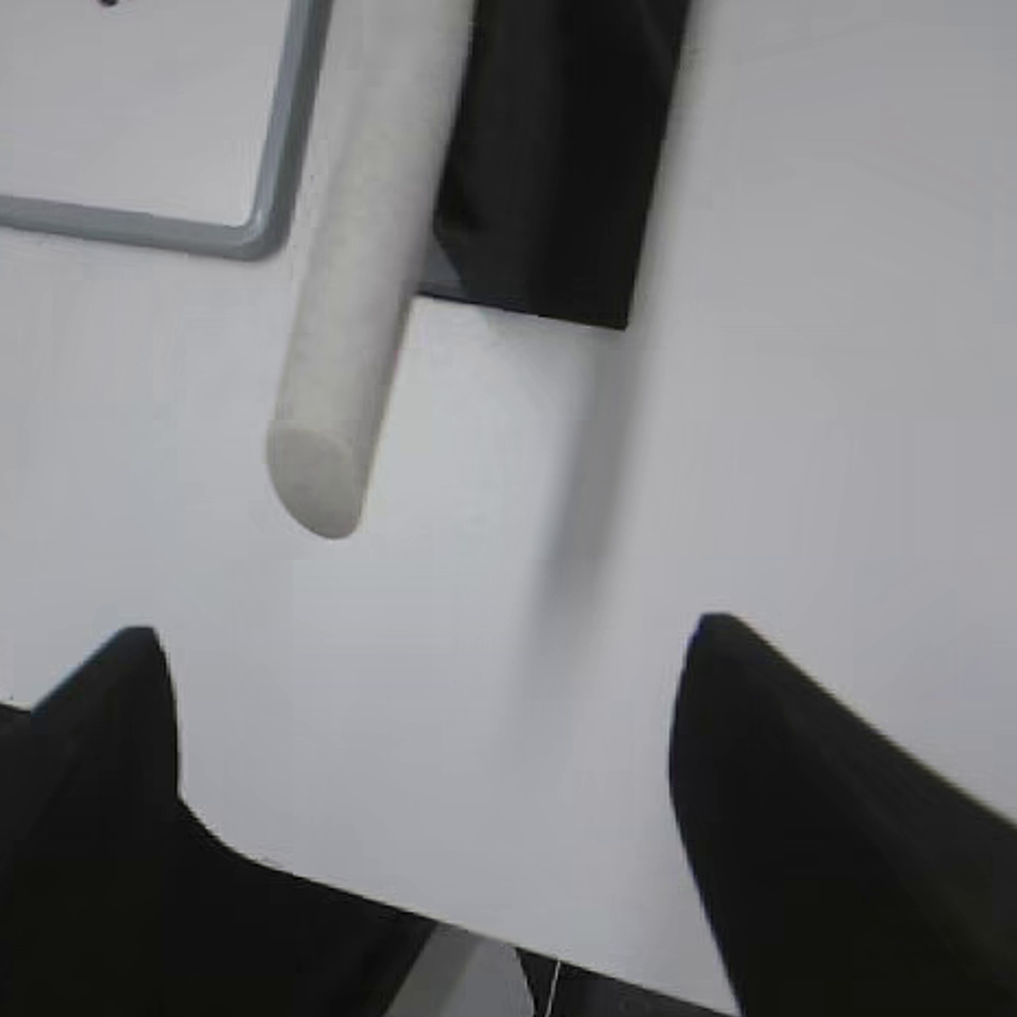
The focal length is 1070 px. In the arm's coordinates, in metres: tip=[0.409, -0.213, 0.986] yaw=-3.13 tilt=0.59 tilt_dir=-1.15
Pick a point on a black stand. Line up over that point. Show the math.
Black stand: at (552, 154)
Where the gripper would land: (592, 639)
Offset right in the image ≈ -0.006 m
Offset up in the image ≈ 0.142 m
Image right, in the arm's axes = (cos(yaw), sin(yaw)) = (cos(-3.13), sin(-3.13)) = (-1.000, -0.012)
Image up, in the arm's axes = (-sin(yaw), cos(yaw)) = (0.012, -1.000)
Move = offset right · image right + offset up · image up = -0.006 · (-1.000, -0.012) + 0.142 · (0.012, -1.000) = (0.008, -0.142) m
New position = tip + move = (0.409, -0.213) + (0.008, -0.142) = (0.417, -0.355) m
Distance to move = √(0.008² + (-0.142)²) = 0.142 m
Already lined up (within 0.02 m)? 0.142 ≥ 0.02, so no
